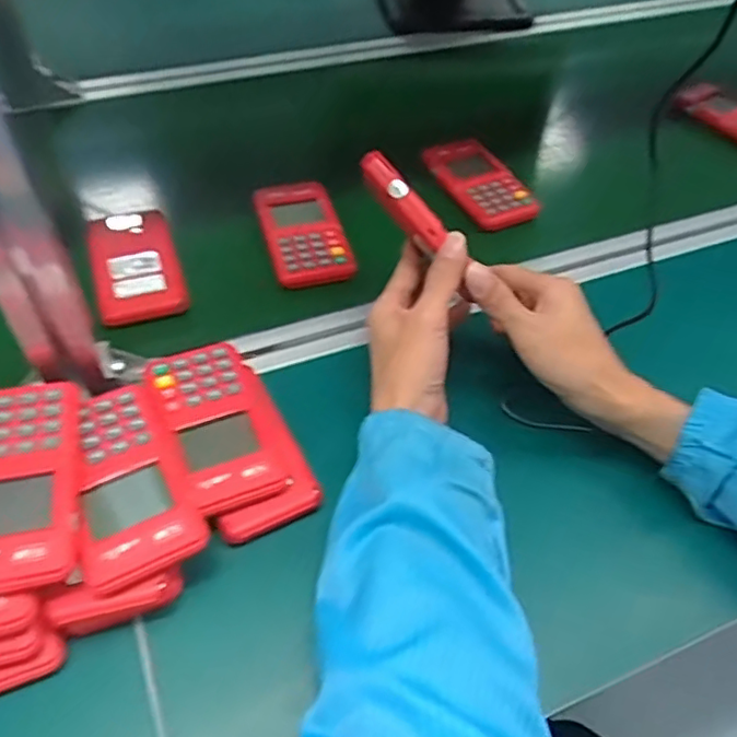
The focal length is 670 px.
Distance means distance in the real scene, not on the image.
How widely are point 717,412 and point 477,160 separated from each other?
1.176 feet

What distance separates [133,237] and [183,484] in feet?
0.89

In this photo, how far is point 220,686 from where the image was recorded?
0.40 metres

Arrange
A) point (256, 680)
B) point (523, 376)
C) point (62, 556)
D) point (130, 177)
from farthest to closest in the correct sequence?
point (130, 177) → point (523, 376) → point (256, 680) → point (62, 556)

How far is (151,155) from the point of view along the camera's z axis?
3.897 feet

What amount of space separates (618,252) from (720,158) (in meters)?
0.22

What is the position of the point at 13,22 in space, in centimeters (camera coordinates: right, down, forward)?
(-34.4, -33.5, 65.0)

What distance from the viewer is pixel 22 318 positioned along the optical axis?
39.7 centimetres

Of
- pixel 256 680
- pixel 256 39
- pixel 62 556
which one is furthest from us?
pixel 256 39

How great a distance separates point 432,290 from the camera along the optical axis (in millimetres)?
451

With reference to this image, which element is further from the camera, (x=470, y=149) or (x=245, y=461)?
(x=470, y=149)

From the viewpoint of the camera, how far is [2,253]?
363 millimetres

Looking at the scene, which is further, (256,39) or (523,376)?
(256,39)

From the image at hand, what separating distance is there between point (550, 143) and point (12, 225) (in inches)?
41.72

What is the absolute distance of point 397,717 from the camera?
1.012 ft

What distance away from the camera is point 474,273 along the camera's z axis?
17.89 inches

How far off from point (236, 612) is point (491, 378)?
0.790ft

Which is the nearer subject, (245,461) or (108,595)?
(108,595)

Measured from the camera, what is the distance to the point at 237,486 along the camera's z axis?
42.4 cm

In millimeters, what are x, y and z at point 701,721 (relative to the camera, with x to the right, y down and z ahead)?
(465, 492, 937)

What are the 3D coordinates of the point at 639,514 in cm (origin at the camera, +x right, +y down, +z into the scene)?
(19.2, 10.3, 47.5)

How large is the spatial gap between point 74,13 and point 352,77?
618 mm

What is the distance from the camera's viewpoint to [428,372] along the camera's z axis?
1.454 feet
